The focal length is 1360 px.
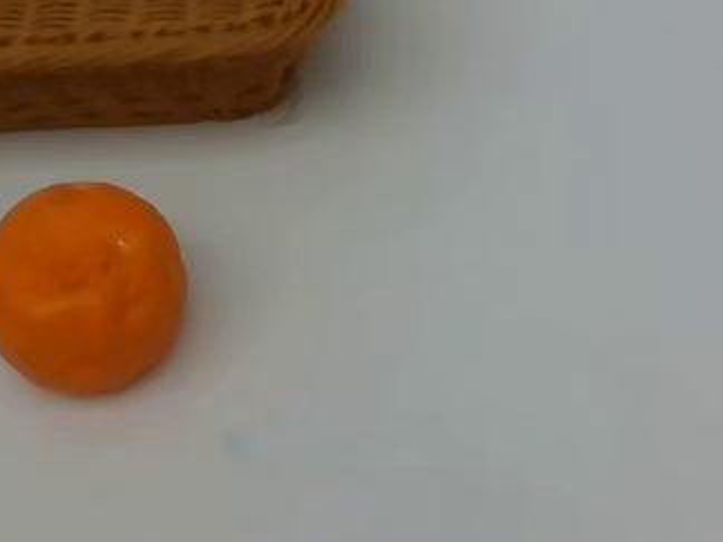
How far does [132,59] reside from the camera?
496mm

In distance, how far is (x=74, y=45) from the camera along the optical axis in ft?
1.64

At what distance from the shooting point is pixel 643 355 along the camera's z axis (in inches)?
18.51

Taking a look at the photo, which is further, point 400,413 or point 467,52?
point 467,52

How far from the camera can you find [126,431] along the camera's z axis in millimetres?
459

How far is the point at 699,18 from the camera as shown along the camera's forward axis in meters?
0.58

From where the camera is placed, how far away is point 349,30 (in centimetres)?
58.9

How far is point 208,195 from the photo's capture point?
529 millimetres

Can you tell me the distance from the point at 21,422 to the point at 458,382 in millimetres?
150

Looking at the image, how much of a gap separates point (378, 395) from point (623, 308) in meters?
0.09

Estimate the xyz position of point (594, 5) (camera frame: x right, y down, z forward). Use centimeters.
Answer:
(9.9, -11.3, 58.9)

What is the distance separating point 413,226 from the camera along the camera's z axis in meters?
0.51

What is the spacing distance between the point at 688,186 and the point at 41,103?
0.830 feet

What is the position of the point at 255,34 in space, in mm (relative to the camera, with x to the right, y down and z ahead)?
(-39, -87, 497)

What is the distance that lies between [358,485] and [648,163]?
6.96 inches

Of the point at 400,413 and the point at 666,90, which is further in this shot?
the point at 666,90

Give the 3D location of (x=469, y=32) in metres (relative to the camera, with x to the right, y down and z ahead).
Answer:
(0.046, -0.102, 0.583)

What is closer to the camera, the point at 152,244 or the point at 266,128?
the point at 152,244

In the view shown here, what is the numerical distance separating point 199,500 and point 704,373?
171 mm

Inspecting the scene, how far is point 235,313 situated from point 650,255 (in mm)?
149

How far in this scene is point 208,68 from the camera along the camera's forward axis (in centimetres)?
51.9
